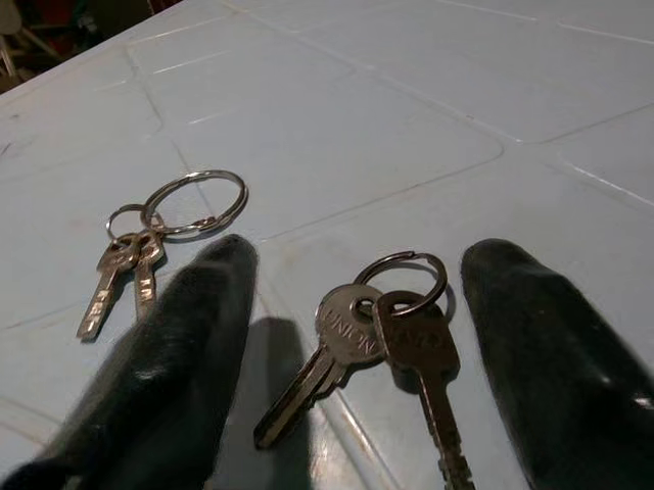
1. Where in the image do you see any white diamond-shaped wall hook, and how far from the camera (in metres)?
not visible
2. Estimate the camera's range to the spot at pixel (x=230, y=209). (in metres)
0.152
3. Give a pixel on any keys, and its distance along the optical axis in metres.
(x=393, y=342), 0.098 metres
